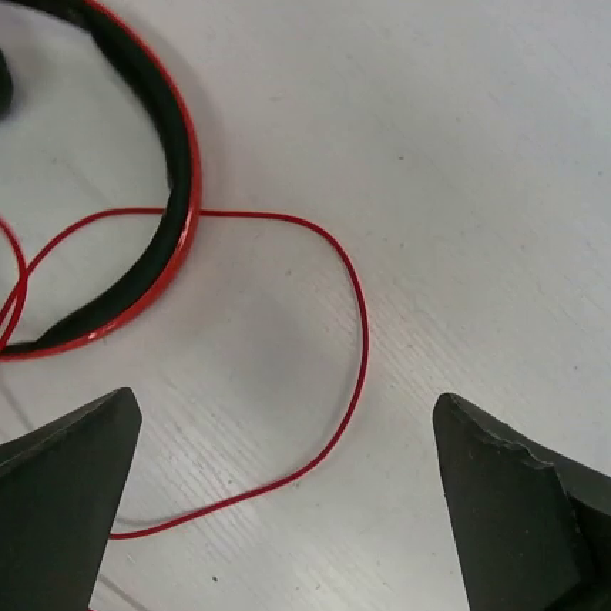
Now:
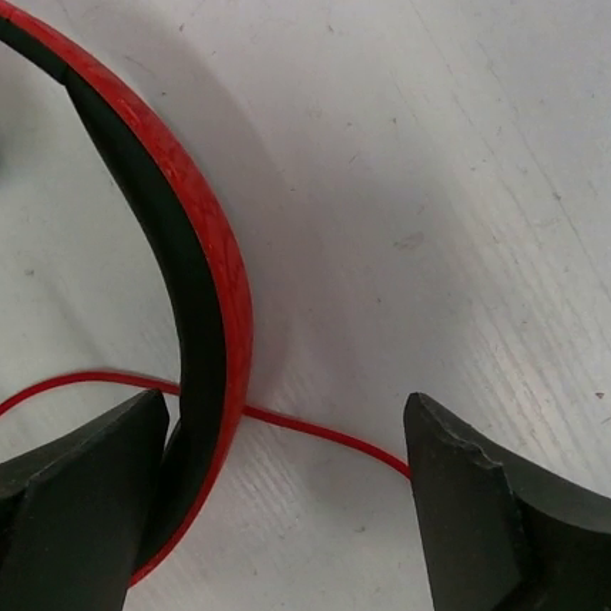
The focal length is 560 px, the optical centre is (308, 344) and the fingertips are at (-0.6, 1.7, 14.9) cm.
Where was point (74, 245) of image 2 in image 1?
[83, 138]
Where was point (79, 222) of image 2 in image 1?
[84, 125]
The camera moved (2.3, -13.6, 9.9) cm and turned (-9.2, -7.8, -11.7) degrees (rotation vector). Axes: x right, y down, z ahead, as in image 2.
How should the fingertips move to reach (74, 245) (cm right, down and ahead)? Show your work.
Match in image 1: (83, 138)
Lens distortion: small
With the camera's turn undone = (83, 138) rotated by (9.2, 7.8, 11.7) degrees = (209, 3)
Disparity in y = 3 − 245 = -242 px
Pixels from centre = 3 − 344 = -341 px
Depth = (focal length × move down − pixels from centre × move ahead) ÷ disparity = (560 × (-13.6) − (-341) × 9.9) ÷ (-242) = (-7616 − (-3375.9)) ÷ (-242) = -4240.1 ÷ (-242) = 17.5 cm
Right of the camera = (x − centre x) × depth ÷ focal length = (74 − 308) × 17.5 ÷ 560 = -7.3 cm
Down from the camera = (y − centre y) × depth ÷ focal length = (245 − 344) × 17.5 ÷ 560 = -3.1 cm
From the fingertips = (right, down, depth) − fingertips = (-7.3, -3.1, 17.5) − (-0.6, 1.7, 14.9) = (-6.7, -4.8, 2.6) cm
Would the fingertips close on that exact spot? no
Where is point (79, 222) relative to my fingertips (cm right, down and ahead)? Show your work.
Match in image 1: (84, 125)
Lens distortion: small
With the camera's turn undone = (84, 125) rotated by (9.2, 7.8, 11.7) degrees = (213, -11)
Disparity in y = -11 − 222 = -233 px
Pixels from centre = -11 − 344 = -355 px
Depth = (focal length × move down − pixels from centre × move ahead) ÷ disparity = (560 × (-13.6) − (-355) × 9.9) ÷ (-233) = (-7616 − (-3514.5)) ÷ (-233) = -4101.5 ÷ (-233) = 17.6 cm
Right of the camera = (x − centre x) × depth ÷ focal length = (79 − 308) × 17.6 ÷ 560 = -7.2 cm
Down from the camera = (y − centre y) × depth ÷ focal length = (222 − 344) × 17.6 ÷ 560 = -3.8 cm
From the fingertips = (right, down, depth) − fingertips = (-7.2, -3.8, 17.6) − (-0.6, 1.7, 14.9) = (-6.6, -5.5, 2.7) cm
Would the fingertips close on that exact spot? no
